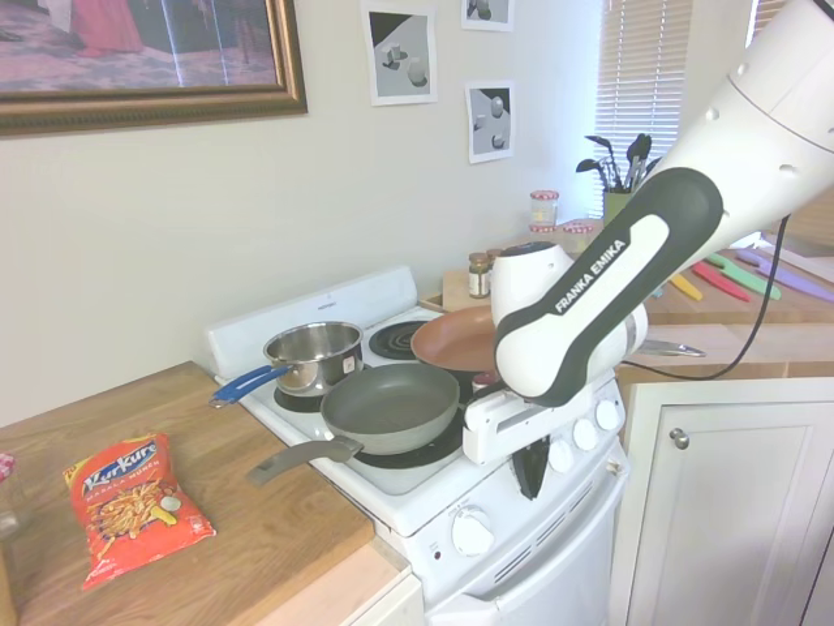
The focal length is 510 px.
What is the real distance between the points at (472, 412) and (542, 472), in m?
0.166
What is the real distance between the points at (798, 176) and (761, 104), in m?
0.055
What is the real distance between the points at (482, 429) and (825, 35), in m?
0.455
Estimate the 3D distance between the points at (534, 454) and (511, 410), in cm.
9.7
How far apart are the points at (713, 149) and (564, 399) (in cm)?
23.5
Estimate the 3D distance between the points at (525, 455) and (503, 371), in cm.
22.0
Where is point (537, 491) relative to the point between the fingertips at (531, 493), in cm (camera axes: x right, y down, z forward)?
0.6, -0.8, -1.1
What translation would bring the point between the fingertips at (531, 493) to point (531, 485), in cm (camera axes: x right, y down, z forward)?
-0.5, -1.8, -2.2
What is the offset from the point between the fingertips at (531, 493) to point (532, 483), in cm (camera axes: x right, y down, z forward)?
-0.3, -2.2, -2.2
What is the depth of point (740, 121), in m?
0.350
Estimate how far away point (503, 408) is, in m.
0.609
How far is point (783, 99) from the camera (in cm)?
32.6
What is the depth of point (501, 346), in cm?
49.0
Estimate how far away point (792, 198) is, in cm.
35.6
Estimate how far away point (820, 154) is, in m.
0.334
